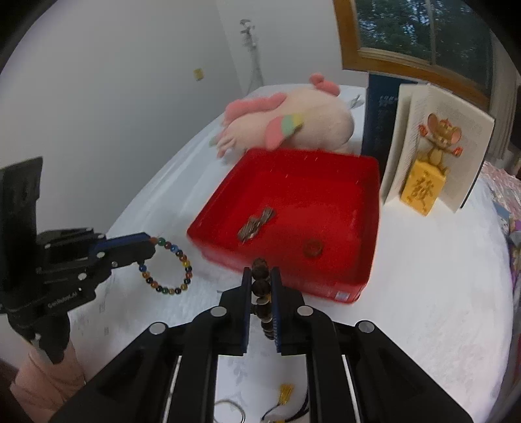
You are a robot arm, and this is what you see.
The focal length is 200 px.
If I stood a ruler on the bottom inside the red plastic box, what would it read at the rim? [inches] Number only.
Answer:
2.5
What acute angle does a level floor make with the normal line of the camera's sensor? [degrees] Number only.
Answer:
46
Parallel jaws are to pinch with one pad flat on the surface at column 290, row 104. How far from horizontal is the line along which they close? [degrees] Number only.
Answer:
53
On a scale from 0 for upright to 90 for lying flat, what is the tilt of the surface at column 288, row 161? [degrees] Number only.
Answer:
3
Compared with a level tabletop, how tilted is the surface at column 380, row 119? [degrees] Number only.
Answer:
87
